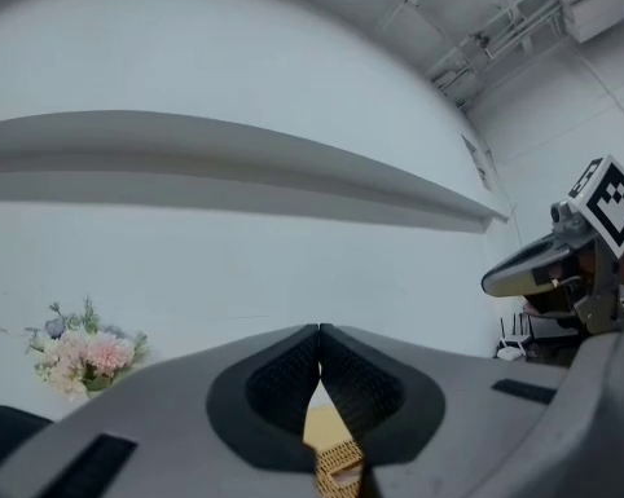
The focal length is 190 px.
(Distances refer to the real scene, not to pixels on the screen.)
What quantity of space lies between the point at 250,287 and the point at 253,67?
662 mm

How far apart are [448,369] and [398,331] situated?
73.9 cm

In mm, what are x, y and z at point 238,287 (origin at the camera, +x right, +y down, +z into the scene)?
(-185, 100, 478)

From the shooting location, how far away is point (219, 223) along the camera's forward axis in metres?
0.486

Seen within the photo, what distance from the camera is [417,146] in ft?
2.575

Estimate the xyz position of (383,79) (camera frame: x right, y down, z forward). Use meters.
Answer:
(0.432, -1.002, 0.875)

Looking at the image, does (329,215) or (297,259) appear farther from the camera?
(329,215)

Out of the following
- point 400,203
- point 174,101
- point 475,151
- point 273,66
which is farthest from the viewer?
point 475,151

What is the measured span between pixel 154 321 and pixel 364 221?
2.363ft

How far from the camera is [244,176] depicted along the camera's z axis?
1.777 feet

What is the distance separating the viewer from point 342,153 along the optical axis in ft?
1.766

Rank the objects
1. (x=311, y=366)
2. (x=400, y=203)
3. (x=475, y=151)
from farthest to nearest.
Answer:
(x=475, y=151) > (x=400, y=203) > (x=311, y=366)

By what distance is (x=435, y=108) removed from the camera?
1.229m

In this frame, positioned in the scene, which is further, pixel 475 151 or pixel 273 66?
pixel 475 151

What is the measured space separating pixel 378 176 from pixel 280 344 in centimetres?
73.4

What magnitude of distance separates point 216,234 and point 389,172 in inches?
24.54

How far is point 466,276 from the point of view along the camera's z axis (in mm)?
1065

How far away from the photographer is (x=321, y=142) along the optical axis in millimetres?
489

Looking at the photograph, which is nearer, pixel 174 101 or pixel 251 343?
pixel 251 343

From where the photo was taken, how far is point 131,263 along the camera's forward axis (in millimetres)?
367

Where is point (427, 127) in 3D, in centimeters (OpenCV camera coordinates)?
(71.7, -73.6, 95.9)

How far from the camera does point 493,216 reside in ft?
4.726

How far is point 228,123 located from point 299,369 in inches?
19.25
